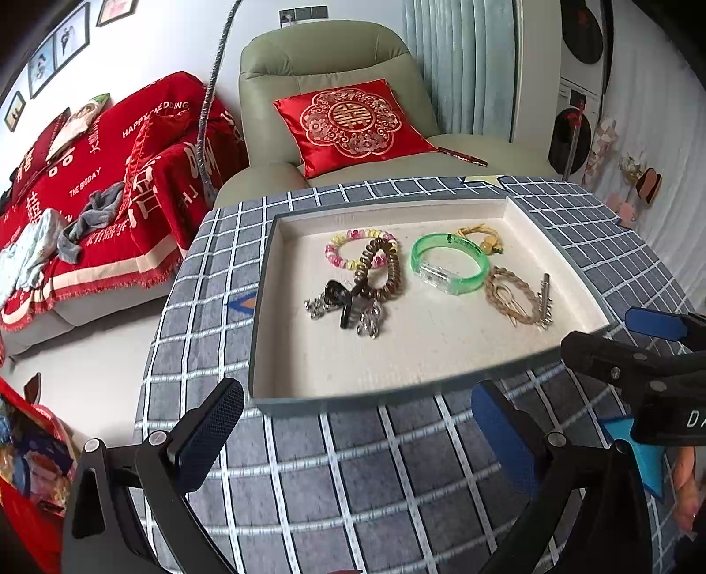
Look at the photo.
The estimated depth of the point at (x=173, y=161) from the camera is 0.559 meters.
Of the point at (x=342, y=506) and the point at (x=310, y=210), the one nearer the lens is the point at (x=342, y=506).
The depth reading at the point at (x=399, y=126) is 0.720 meters.
